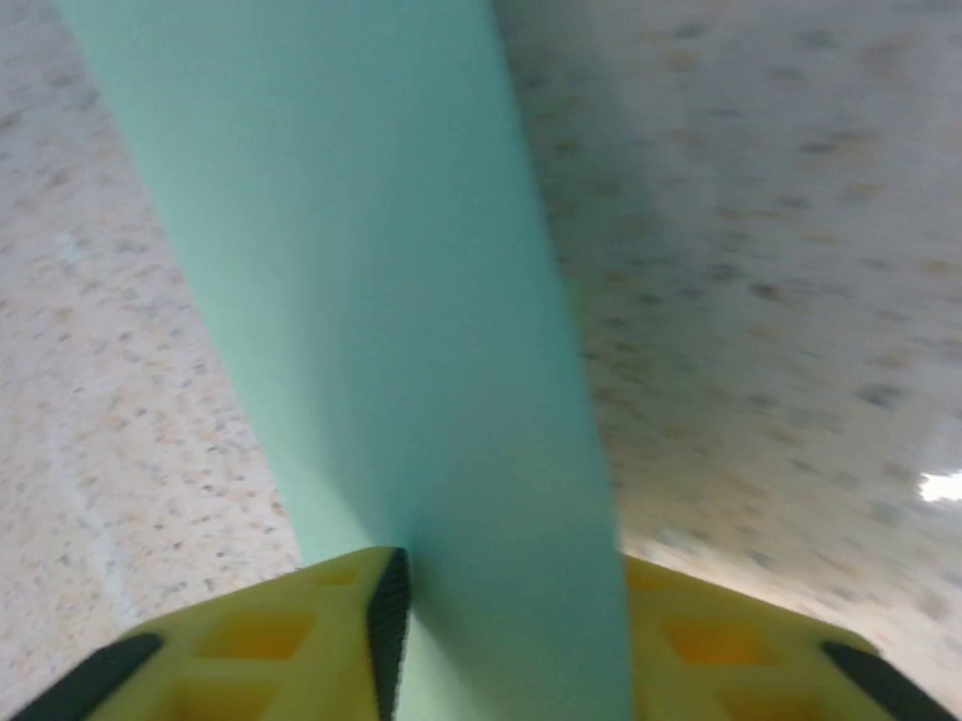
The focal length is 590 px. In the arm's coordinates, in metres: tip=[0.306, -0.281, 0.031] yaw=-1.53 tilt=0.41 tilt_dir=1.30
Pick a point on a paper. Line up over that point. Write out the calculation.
Paper: pixel (328, 150)
Going straight down, the gripper lands at: (488, 574)
Error right in the image ≈ -0.036 m
Error up in the image ≈ 0.064 m
Image right, in the arm's axes = (cos(yaw), sin(yaw)) = (cos(-1.53), sin(-1.53)) = (0.041, -0.999)
Image up, in the arm's axes = (-sin(yaw), cos(yaw)) = (0.999, 0.041)
Move = error right × image right + error up × image up = -0.036 × (0.041, -0.999) + 0.064 × (0.999, 0.041) = (0.062, 0.039) m
Target = tip + move = (0.306, -0.281) + (0.062, 0.039) = (0.368, -0.242) m
Distance to move = √(0.062² + 0.039²) = 0.073 m
Already lined up (within 0.02 m)? 0.073 ≥ 0.02, so no
